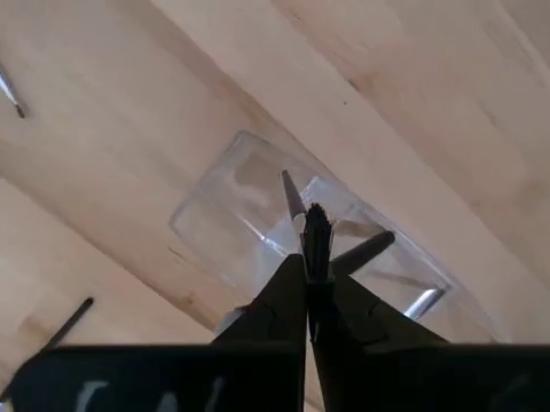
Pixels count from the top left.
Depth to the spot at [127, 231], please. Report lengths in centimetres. 23.4 centimeters
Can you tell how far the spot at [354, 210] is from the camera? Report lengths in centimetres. 24.1 centimeters
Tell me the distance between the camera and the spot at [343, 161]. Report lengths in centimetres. 23.3 centimeters
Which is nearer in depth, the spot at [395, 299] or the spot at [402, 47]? the spot at [402, 47]
